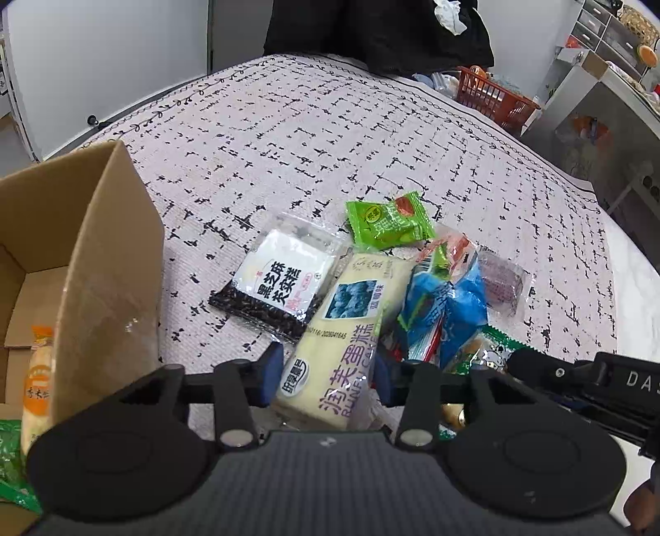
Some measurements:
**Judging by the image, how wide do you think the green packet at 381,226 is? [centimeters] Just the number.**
3.4

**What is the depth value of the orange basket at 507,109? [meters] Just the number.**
0.403

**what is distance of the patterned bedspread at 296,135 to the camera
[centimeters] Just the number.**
30.0

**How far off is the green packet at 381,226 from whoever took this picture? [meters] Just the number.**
0.225

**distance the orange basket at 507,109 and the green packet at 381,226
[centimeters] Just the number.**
40.7

